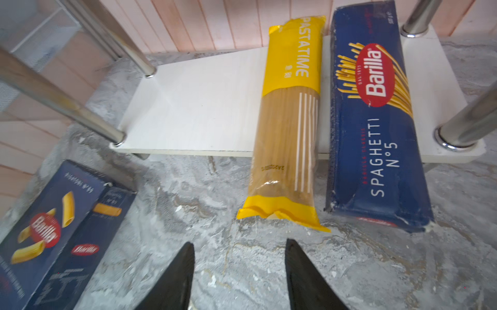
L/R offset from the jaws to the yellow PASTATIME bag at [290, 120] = 0.06 m right
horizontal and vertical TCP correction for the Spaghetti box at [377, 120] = 0.13 m right / 0.04 m up
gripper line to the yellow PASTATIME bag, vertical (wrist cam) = 0.03 m up
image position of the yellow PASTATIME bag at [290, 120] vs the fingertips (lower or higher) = higher
